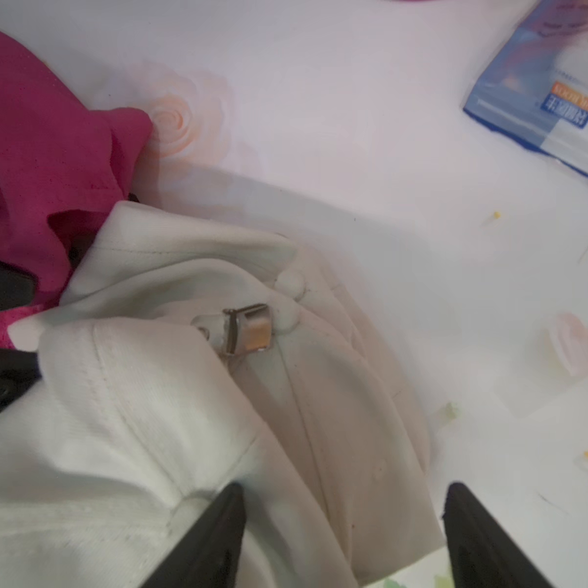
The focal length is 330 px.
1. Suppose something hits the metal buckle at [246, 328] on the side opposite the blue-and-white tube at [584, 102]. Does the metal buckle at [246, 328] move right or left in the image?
right
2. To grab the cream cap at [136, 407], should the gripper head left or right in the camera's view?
left
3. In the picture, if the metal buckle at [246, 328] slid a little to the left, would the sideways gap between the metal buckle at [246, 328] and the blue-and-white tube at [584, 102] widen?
yes
